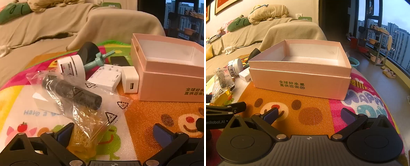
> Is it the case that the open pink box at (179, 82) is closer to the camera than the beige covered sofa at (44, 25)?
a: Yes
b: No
a
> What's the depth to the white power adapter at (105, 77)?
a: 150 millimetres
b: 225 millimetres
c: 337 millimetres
b
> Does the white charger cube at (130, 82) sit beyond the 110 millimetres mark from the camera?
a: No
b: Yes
b
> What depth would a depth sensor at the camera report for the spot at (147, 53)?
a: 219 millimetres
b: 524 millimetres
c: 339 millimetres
c
